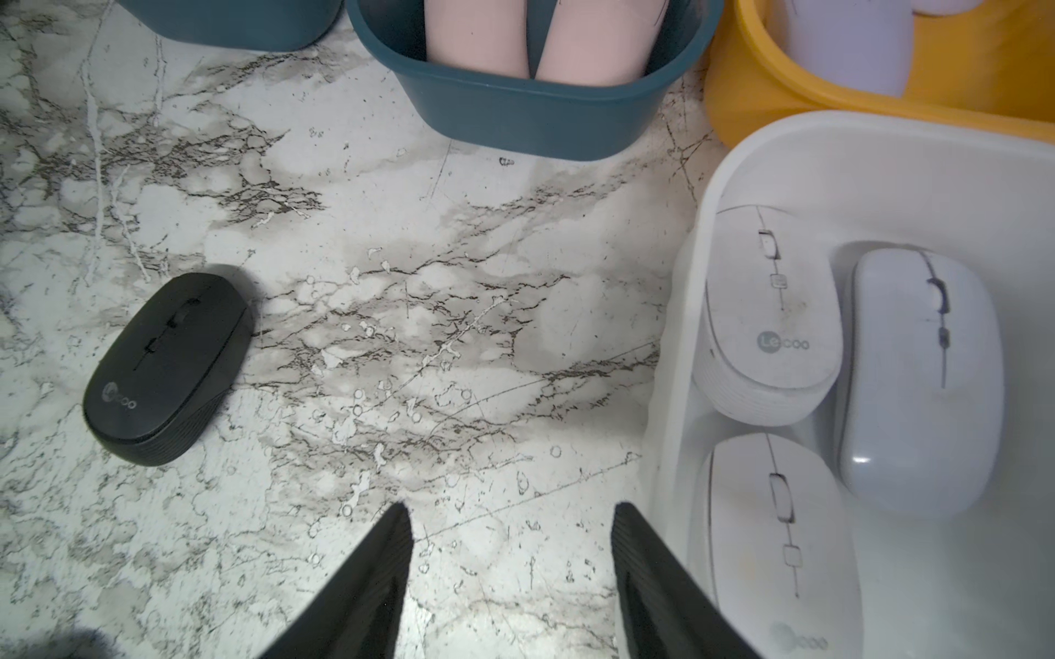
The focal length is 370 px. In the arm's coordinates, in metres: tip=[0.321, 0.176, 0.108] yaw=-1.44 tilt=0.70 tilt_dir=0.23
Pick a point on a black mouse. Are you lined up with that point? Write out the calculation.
Black mouse: at (166, 372)
Going straight down, the gripper lands at: (533, 475)
Error right in the image ≈ -0.183 m
Error up in the image ≈ 0.045 m
Image right, in the arm's axes = (cos(yaw), sin(yaw)) = (cos(-1.44), sin(-1.44)) = (0.130, -0.991)
Image up, in the arm's axes = (-sin(yaw), cos(yaw)) = (0.991, 0.130)
Move = error right · image right + error up · image up = -0.183 · (0.130, -0.991) + 0.045 · (0.991, 0.130) = (0.021, 0.187) m
New position = tip + move = (0.321, 0.176) + (0.021, 0.187) = (0.342, 0.363) m
Distance to move = √(0.021² + 0.187²) = 0.188 m
Lined up (within 0.02 m)? 0.188 ≥ 0.02, so no
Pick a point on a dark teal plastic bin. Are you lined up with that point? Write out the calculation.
Dark teal plastic bin: at (280, 26)
Going straight down, the gripper lands at: (533, 475)
Error right in the image ≈ -0.150 m
Error up in the image ≈ 0.238 m
Image right, in the arm's axes = (cos(yaw), sin(yaw)) = (cos(-1.44), sin(-1.44)) = (0.130, -0.991)
Image up, in the arm's axes = (-sin(yaw), cos(yaw)) = (0.991, 0.130)
Move = error right · image right + error up · image up = -0.150 · (0.130, -0.991) + 0.238 · (0.991, 0.130) = (0.216, 0.180) m
New position = tip + move = (0.321, 0.176) + (0.216, 0.180) = (0.537, 0.356) m
Distance to move = √(0.216² + 0.180²) = 0.281 m
Lined up (within 0.02 m)? 0.281 ≥ 0.02, so no
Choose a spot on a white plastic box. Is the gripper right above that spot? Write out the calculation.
White plastic box: at (888, 182)
Going straight down, the gripper lands at: (533, 475)
Error right in the image ≈ 0.154 m
Error up in the image ≈ 0.120 m
Image right, in the arm's axes = (cos(yaw), sin(yaw)) = (cos(-1.44), sin(-1.44)) = (0.130, -0.991)
Image up, in the arm's axes = (-sin(yaw), cos(yaw)) = (0.991, 0.130)
Move = error right · image right + error up · image up = 0.154 · (0.130, -0.991) + 0.120 · (0.991, 0.130) = (0.139, -0.137) m
New position = tip + move = (0.321, 0.176) + (0.139, -0.137) = (0.460, 0.039) m
Distance to move = √(0.139² + (-0.137)²) = 0.195 m
Lined up (within 0.02 m)? 0.195 ≥ 0.02, so no
